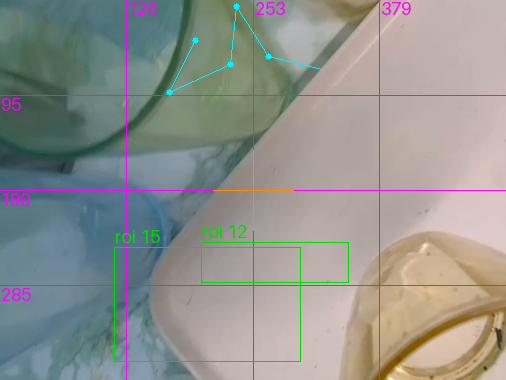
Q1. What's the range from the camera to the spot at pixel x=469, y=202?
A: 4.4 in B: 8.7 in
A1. B

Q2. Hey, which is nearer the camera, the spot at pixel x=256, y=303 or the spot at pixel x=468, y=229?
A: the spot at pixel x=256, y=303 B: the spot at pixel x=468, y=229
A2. B

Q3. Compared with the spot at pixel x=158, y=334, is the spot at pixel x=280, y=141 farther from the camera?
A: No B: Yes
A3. A

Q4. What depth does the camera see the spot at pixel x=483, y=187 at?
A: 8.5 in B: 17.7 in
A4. A

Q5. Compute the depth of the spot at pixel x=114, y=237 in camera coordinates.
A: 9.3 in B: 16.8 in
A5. A

